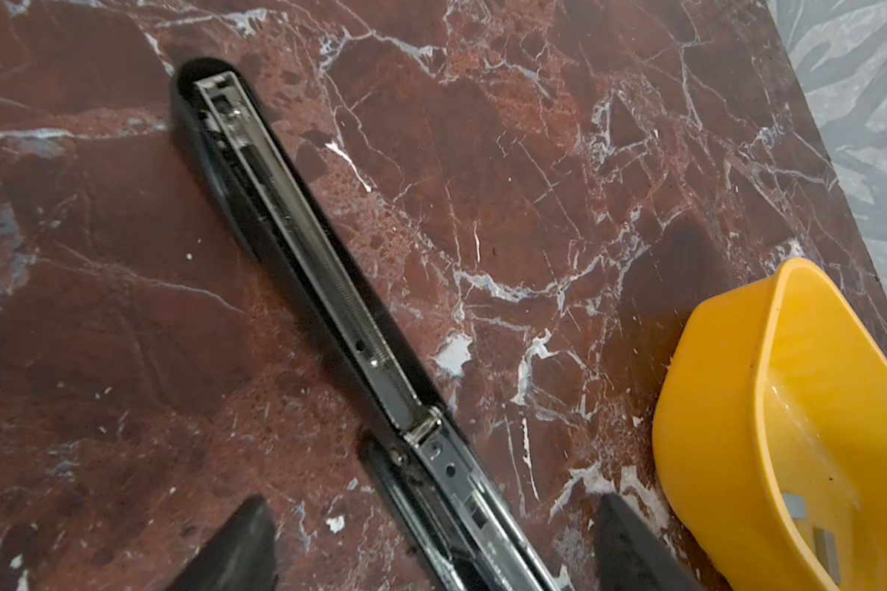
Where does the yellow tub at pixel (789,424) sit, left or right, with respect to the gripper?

Right

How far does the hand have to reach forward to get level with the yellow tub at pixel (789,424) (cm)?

~18.8 centimetres

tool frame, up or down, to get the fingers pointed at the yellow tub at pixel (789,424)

Down

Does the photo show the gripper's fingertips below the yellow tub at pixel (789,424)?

Yes

